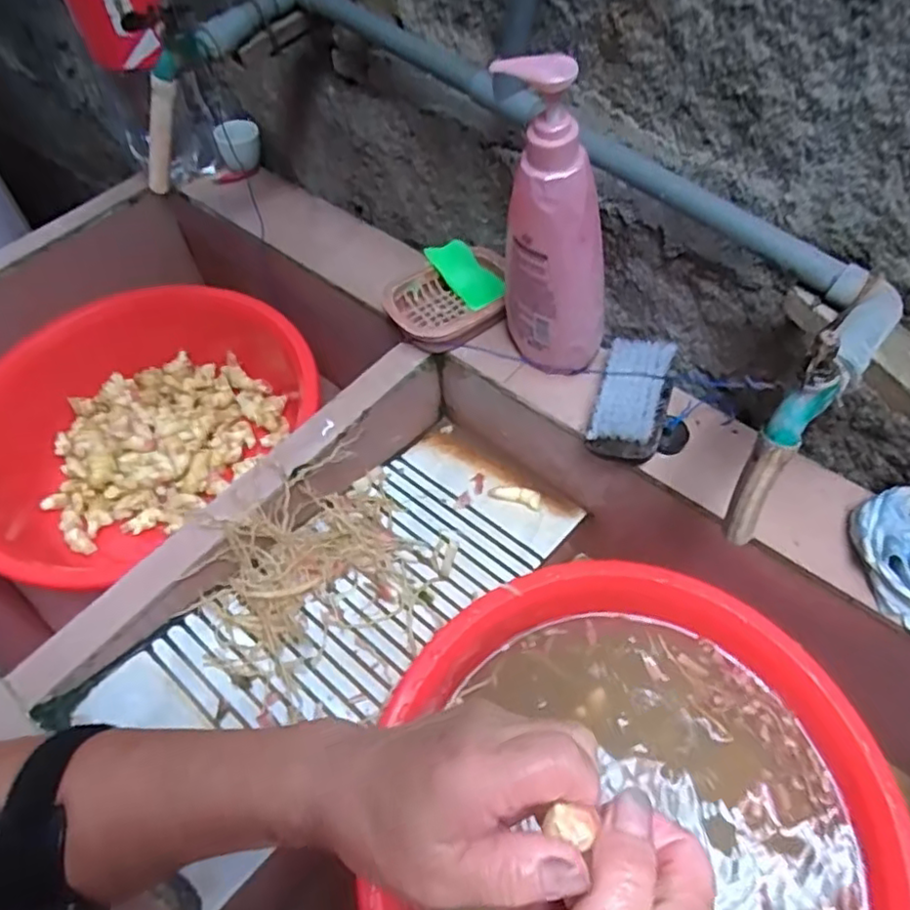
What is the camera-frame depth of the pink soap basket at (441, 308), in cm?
65.6
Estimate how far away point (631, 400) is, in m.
0.547
